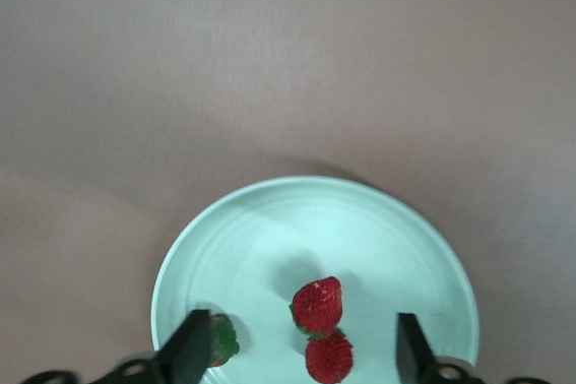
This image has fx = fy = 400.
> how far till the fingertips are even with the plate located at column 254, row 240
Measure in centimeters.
8.5 centimeters
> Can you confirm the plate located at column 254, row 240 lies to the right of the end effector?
no
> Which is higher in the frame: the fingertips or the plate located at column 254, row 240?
the plate located at column 254, row 240
